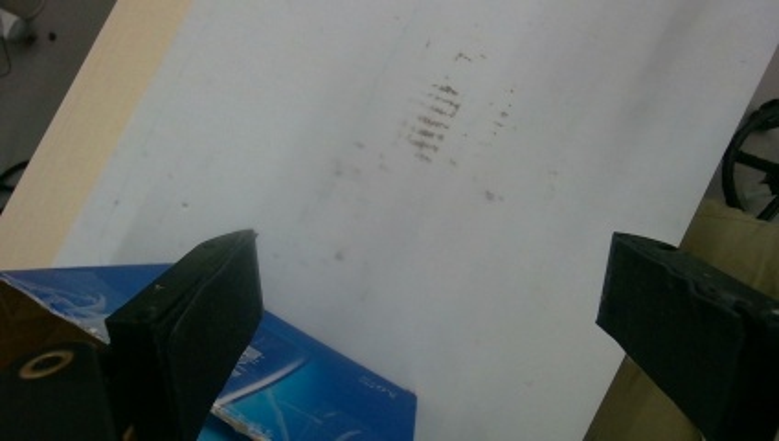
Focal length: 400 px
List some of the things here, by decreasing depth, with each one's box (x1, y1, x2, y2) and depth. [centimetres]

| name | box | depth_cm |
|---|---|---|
| black cable | [0, 160, 29, 213] | 112.6 |
| brown cardboard box | [584, 200, 779, 441] | 44.0 |
| blue cardboard box | [0, 265, 415, 441] | 25.0 |

